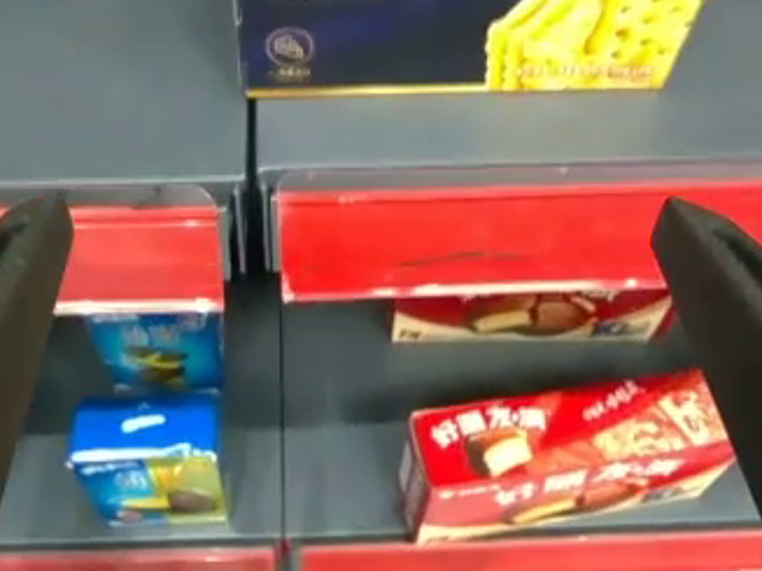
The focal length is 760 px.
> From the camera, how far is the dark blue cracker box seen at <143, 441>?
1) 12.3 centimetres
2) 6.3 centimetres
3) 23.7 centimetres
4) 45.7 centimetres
4)
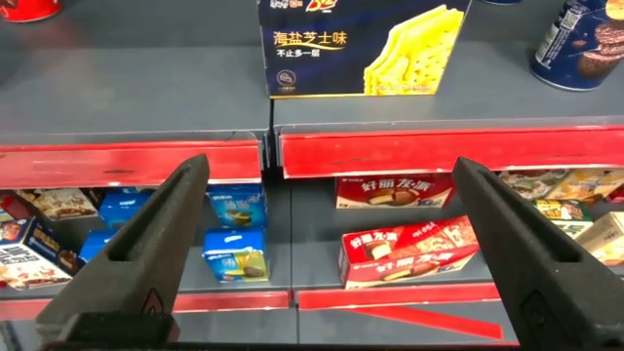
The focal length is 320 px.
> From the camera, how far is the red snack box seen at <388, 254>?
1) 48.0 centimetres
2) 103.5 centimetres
1)
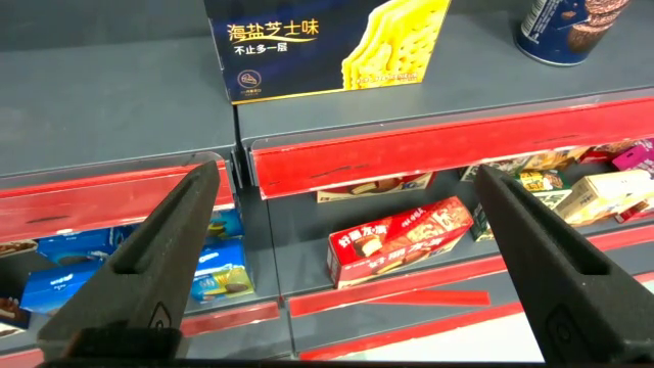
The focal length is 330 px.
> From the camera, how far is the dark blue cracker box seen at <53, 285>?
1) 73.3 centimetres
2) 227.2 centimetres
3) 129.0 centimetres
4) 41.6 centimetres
4)
